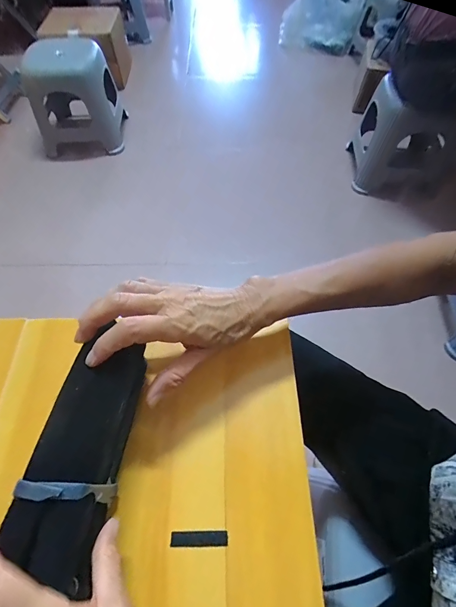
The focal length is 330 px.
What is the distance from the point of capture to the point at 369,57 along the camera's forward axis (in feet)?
4.094

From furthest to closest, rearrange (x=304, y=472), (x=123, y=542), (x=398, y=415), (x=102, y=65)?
(x=102, y=65) > (x=398, y=415) > (x=304, y=472) > (x=123, y=542)

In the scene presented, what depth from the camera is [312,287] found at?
0.309 m

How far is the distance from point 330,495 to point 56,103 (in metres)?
1.566

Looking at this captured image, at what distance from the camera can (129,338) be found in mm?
242

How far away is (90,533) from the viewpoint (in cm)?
23.5

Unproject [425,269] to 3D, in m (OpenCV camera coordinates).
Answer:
(0.188, -0.032, 0.312)

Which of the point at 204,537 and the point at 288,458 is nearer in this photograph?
the point at 204,537

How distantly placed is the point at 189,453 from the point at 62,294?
0.976 m

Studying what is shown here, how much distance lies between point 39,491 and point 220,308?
179mm

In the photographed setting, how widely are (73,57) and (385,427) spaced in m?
1.495

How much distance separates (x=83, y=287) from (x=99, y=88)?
784 mm

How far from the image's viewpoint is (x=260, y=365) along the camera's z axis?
35.7 cm

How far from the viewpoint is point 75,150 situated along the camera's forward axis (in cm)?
134.7

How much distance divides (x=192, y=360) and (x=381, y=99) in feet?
3.380

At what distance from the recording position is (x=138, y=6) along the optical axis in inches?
71.03

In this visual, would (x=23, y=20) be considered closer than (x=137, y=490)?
No

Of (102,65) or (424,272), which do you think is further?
(102,65)

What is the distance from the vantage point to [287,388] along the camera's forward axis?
337mm

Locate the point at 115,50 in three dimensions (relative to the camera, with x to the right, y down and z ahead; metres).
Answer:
(-0.524, -1.182, 1.531)

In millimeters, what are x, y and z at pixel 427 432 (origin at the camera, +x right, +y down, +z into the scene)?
(243, 158, 401)

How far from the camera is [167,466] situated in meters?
0.298

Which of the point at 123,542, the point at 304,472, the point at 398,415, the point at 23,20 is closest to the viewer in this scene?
the point at 123,542
